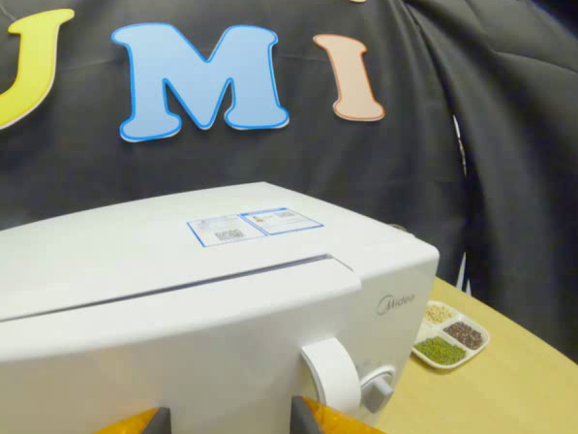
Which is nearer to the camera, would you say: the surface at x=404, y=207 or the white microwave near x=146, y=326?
The white microwave near x=146, y=326.
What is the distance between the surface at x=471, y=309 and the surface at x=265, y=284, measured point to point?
56.9cm.
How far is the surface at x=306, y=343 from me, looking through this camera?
15.0cm.
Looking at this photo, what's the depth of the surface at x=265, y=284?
14.6cm.
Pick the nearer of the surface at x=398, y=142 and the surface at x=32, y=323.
The surface at x=32, y=323.
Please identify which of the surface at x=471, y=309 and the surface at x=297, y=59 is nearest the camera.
The surface at x=471, y=309.
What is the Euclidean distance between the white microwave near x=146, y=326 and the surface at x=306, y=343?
8.4cm.
